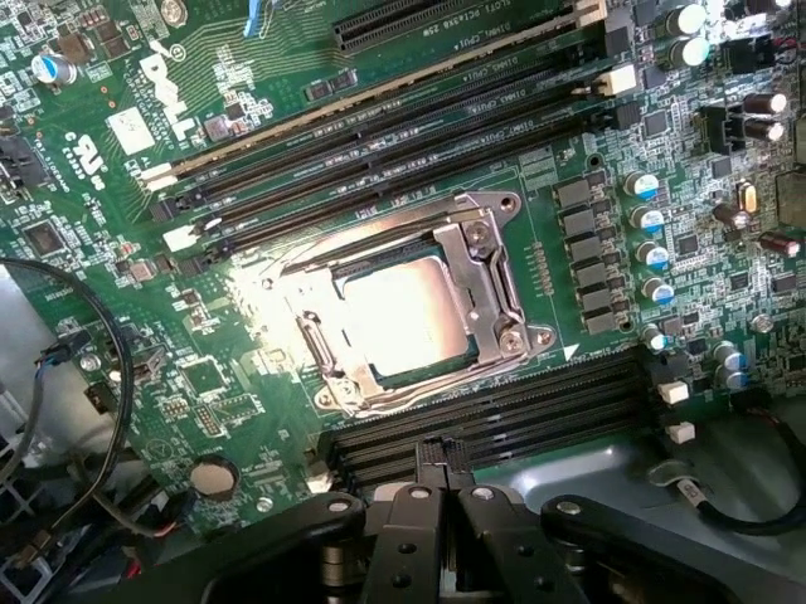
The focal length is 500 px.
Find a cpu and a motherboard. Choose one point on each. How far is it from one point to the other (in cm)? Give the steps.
Cpu: pixel (403, 317), depth ~ 18.8 cm
Motherboard: pixel (188, 189), depth ~ 17.7 cm
Difference in the image plane ~ 9.0 cm
Depth difference = 18.8 - 17.7 = 1.1 cm
Straight-line distance = sqrt(difference in the image plane**2 + depth difference**2) = sqrt(9.0**2 + 1.1**2) = 9.1 cm
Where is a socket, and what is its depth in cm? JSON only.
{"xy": [498, 283], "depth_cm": 18.4}
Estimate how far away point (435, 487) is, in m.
0.11
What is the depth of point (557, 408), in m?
0.21
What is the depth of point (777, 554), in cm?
16.3
